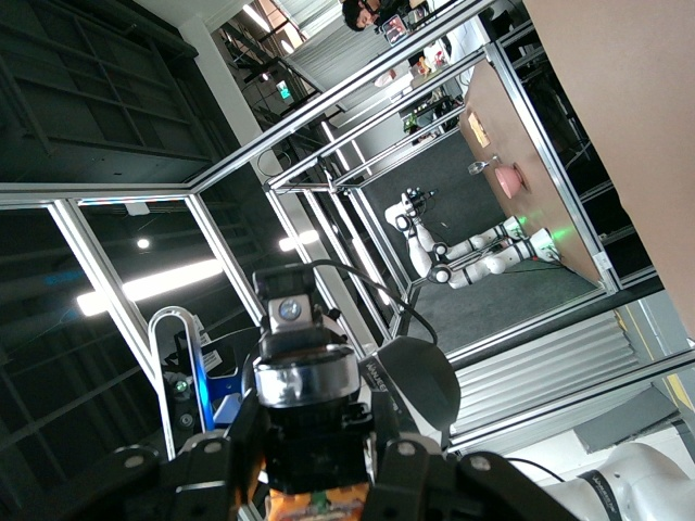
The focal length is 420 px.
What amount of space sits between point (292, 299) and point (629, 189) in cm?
120.5

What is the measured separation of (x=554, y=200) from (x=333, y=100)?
122.0cm

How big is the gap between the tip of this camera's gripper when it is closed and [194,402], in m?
0.127

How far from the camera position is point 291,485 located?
0.131 metres

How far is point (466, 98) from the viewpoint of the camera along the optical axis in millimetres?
2832

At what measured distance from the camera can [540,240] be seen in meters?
2.464

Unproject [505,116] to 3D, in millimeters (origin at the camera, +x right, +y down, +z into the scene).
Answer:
(753, -707, 2029)

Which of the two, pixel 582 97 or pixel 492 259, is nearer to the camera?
pixel 582 97

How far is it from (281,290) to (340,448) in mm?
61

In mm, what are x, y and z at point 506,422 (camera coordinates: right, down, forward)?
(502, 516, 1342)

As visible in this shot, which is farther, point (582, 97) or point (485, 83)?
point (485, 83)

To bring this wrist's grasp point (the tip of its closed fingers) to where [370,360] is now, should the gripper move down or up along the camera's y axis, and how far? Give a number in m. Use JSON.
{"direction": "down", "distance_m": 0.029}

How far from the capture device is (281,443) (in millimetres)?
134

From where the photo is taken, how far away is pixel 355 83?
123.2 centimetres

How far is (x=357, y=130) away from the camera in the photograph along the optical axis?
197.6cm

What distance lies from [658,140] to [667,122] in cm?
6.9

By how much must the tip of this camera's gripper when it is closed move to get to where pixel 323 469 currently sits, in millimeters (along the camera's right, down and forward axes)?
(2, 6, -31)

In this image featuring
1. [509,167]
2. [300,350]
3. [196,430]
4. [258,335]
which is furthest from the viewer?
[509,167]

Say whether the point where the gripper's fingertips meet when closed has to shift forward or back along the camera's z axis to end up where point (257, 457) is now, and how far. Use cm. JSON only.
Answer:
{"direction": "back", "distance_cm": 2.6}

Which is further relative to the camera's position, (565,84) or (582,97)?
(565,84)

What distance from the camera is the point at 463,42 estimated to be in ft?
6.946

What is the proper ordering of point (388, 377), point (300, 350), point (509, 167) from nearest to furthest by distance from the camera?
point (300, 350) → point (388, 377) → point (509, 167)

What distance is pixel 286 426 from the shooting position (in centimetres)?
13.8

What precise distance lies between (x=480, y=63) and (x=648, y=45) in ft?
4.465

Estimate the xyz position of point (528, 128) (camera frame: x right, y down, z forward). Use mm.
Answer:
(750, -563, 1759)

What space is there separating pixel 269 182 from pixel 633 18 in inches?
63.66

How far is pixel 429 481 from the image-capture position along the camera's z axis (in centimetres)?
10.8
